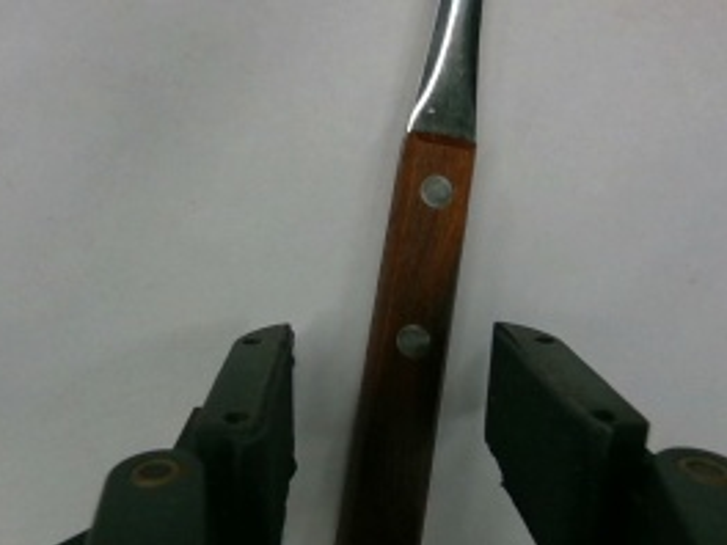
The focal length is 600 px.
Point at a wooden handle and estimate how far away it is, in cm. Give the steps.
Position in the image: (389, 461)
Opposite edges: (361, 392), (437, 404)
Apparent span = √((437 − 361)² + (404 − 392)²) = 77 px
Actual span ≈ 1.2 cm
Depth = focal length × actual span / apparent span = 600 × 1.2 / 77 = 9.4 cm
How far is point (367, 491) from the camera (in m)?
0.096
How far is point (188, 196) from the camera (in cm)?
11.5
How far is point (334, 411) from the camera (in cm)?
11.8
